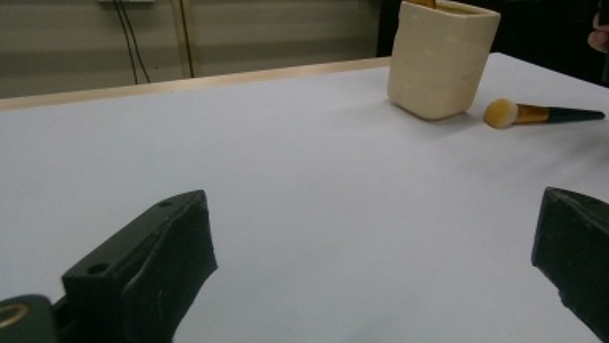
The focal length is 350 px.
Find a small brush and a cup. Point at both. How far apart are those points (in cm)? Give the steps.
Small brush: pixel (506, 114), depth ≈ 37.4 cm
Cup: pixel (443, 37), depth ≈ 32.3 cm
Difference in the image plane ≈ 10.4 cm
Depth difference = 37.4 − 32.3 = 5.1 cm
Total distance = √(difference in the image plane² + depth difference²) = √(10.4² + 5.1²) = 11.6 cm
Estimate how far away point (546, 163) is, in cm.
32.6
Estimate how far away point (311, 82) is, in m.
0.448
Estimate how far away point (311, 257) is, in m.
0.206
